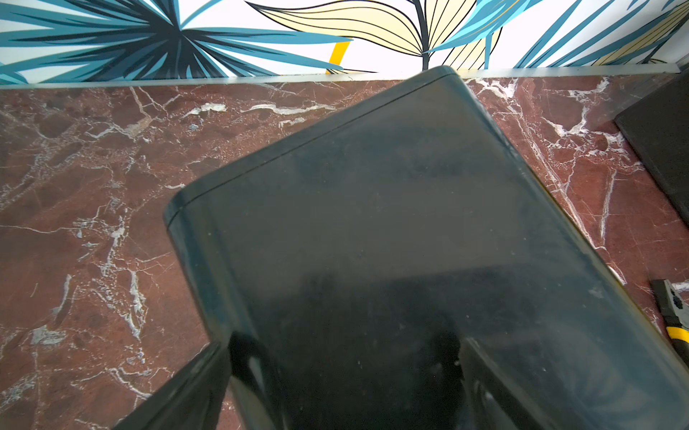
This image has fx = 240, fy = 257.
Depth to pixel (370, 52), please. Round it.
0.36 m
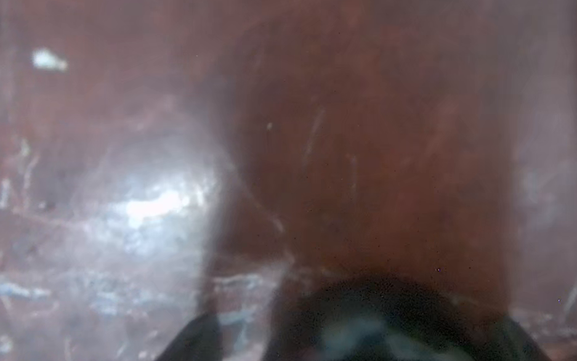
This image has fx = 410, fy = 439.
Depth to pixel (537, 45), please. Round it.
0.06 m
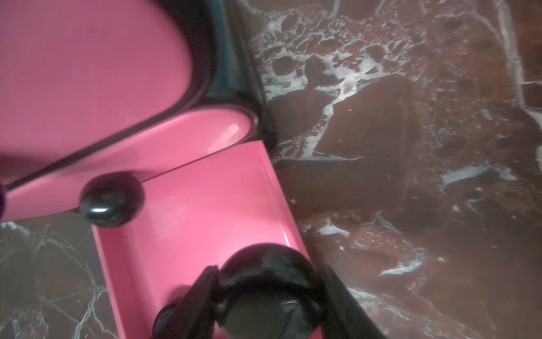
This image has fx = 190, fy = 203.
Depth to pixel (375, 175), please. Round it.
0.17 m
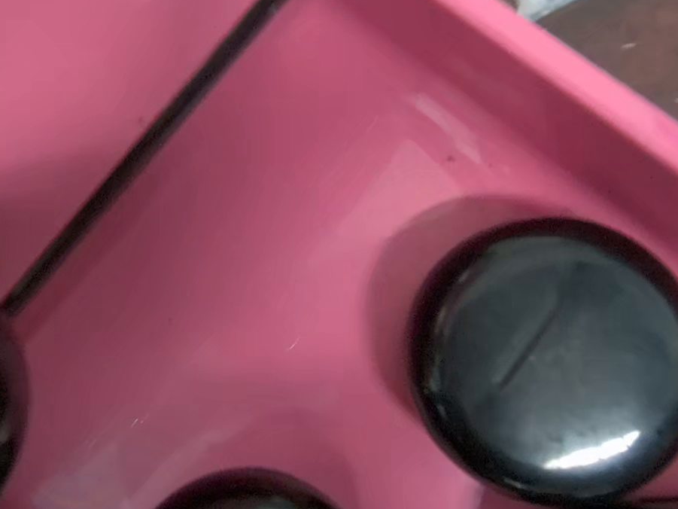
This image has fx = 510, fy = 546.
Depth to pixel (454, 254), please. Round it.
0.10 m
